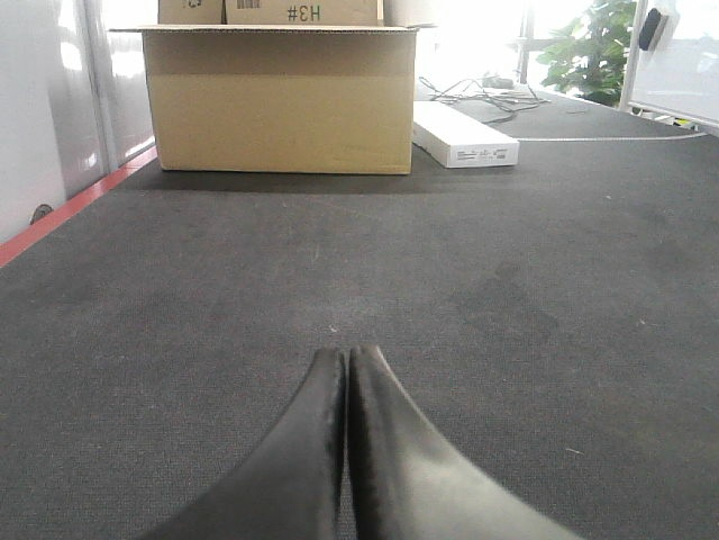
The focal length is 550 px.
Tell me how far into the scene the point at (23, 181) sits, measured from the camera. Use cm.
75.7 cm
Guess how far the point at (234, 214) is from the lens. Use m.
0.779 m
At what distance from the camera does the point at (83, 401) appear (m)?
0.391 m
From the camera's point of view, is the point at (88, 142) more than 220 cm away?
no
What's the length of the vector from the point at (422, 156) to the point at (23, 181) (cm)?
70.2 cm
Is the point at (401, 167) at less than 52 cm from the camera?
no
